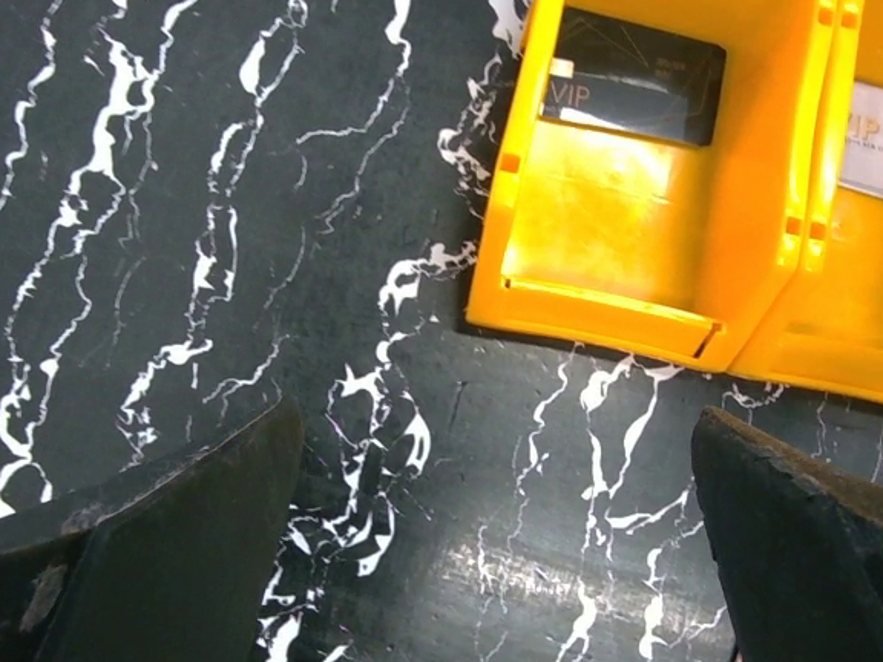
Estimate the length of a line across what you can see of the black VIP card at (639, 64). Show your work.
Real size ~ 5.4 cm
Opposite edges: (625, 130), (648, 28)
Size in the image = sqrt((648 - 625)**2 + (130 - 28)**2) = 105 px
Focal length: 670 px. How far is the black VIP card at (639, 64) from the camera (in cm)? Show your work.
Distance = focal length * real size / size in the image = 670 * 5.4 / 105 = 34.5 cm
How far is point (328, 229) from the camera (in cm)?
31.4
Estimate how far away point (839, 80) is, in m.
0.26
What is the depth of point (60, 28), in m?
0.31
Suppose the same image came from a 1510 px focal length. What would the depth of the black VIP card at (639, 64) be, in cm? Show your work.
Distance = focal length * real size / size in the image = 1510 * 5.4 / 105 = 77.7 cm
